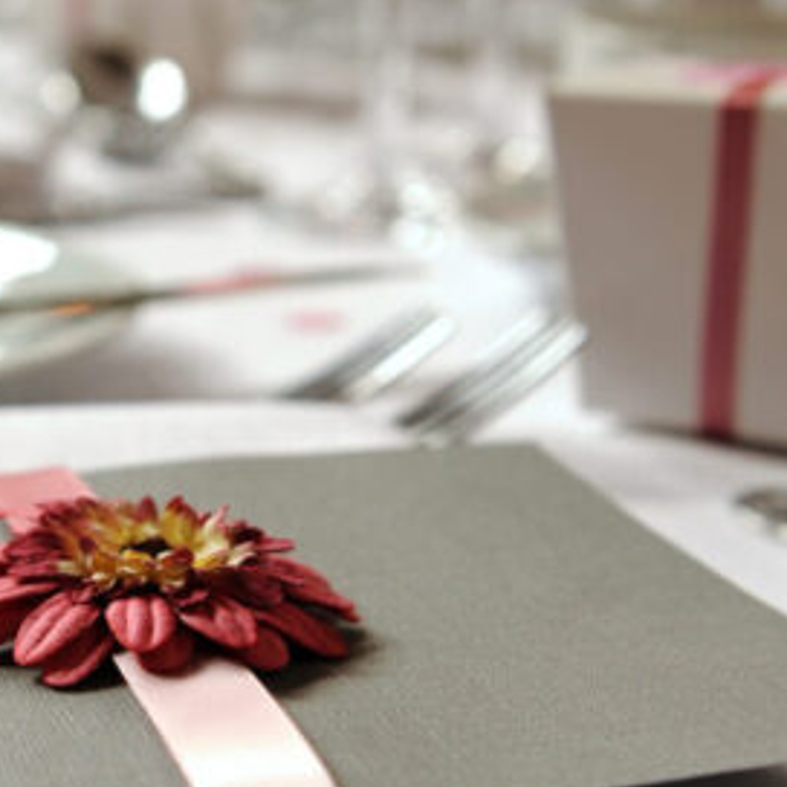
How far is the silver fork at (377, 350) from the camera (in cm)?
69.9
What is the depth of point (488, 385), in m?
0.68
